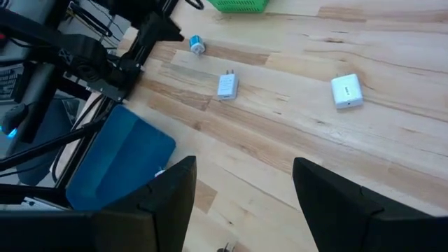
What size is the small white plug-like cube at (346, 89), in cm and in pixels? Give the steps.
True size ~ 5.0 cm
Edges: (343, 75), (350, 106)
Apparent size = sqrt((350 - 343)**2 + (106 - 75)**2) = 32 px
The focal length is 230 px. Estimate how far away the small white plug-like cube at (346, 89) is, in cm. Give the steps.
Distance = focal length * true size / apparent size = 230 * 5.0 / 32 = 35.9 cm
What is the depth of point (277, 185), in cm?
38.5
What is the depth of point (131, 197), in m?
0.066
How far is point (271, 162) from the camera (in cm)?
40.1
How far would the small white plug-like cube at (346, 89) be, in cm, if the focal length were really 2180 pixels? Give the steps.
Distance = focal length * true size / apparent size = 2180 * 5.0 / 32 = 340.6 cm
